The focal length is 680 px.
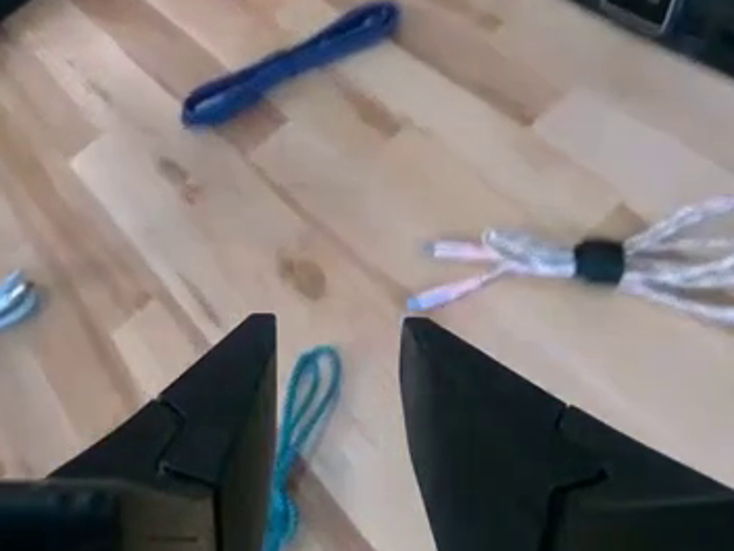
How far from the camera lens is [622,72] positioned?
0.415m

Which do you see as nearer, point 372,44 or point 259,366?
point 259,366

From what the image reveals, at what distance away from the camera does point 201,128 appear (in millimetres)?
454

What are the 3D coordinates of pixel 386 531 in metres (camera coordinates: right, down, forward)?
(0.008, 0.116, 0.317)

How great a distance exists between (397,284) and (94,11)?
1.232 ft

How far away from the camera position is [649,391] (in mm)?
329

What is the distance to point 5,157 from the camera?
47.7 cm

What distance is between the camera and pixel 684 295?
34.5 centimetres

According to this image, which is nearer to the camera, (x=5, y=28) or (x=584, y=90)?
(x=584, y=90)

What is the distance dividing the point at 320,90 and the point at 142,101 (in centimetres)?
13.6

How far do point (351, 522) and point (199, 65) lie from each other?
33.6cm

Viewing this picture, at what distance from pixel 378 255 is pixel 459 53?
0.157 m

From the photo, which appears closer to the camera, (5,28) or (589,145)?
(589,145)

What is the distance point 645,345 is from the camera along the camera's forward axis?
13.34 inches

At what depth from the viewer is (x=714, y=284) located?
13.18 inches

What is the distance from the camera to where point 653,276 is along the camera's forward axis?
13.44 inches

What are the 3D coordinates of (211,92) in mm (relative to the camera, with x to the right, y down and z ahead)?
(-106, -124, 446)
